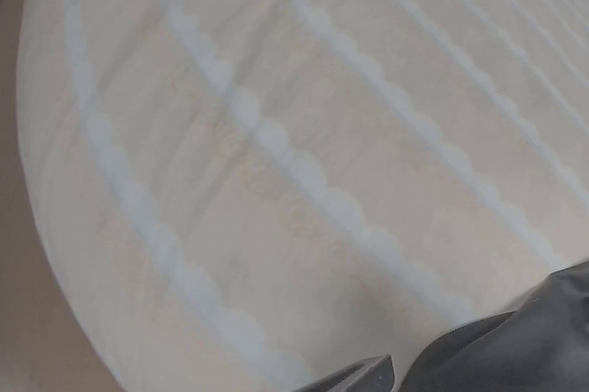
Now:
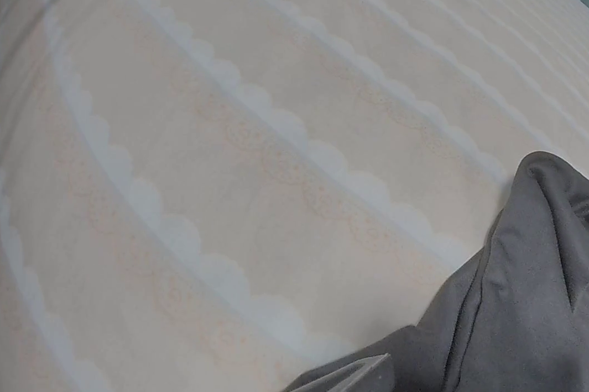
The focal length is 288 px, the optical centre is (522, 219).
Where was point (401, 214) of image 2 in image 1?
[587, 197]
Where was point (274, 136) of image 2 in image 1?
[527, 138]
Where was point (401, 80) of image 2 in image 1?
[575, 109]
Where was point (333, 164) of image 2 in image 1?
[556, 162]
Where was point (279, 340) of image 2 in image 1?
[545, 255]
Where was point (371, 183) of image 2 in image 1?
[574, 176]
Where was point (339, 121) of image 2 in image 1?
[554, 134]
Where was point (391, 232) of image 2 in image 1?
[584, 206]
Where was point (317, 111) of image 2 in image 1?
[542, 125]
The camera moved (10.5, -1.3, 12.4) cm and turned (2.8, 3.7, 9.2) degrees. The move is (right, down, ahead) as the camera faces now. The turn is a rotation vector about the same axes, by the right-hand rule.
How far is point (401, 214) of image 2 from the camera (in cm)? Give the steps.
In image 1: (587, 197)
Lens distortion: small
With the camera's turn undone = (587, 197) rotated by (-2.8, -3.7, -9.2) degrees = (564, 203)
Disparity in x = 564 - 401 = 163 px
Pixels from centre = 564 - 522 = 42 px
Depth = (focal length · move right - pixels from centre · move ahead) / disparity = (288 · 10.5 - 42 · 12.4) / 163 = (3024 - 520.8) / 163 = 2503.2 / 163 = 15.4 cm
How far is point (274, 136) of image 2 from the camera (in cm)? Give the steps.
In image 1: (527, 138)
Lens distortion: too large to triangulate
Estimated depth ≈ 11.5 cm
